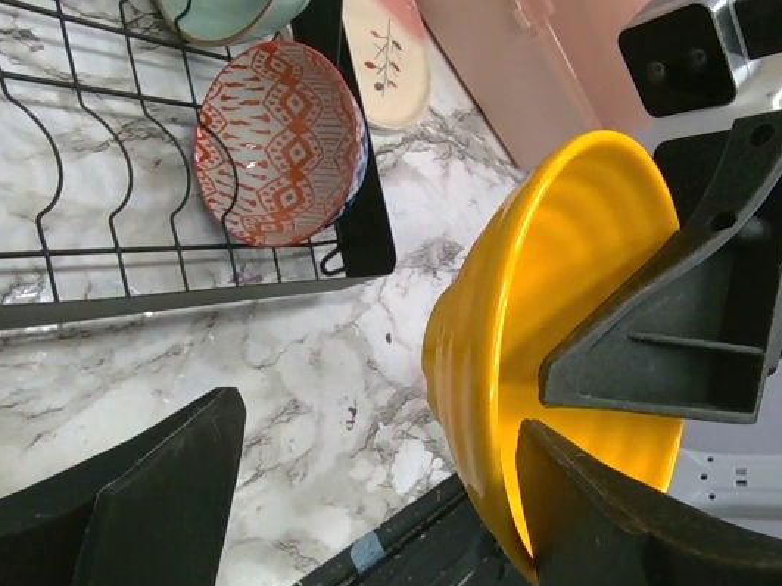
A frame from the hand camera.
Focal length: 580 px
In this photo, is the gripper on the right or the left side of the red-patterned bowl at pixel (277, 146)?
Right.
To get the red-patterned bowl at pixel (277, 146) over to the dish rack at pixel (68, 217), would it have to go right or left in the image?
Left.
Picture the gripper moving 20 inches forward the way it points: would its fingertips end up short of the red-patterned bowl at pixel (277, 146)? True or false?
False.
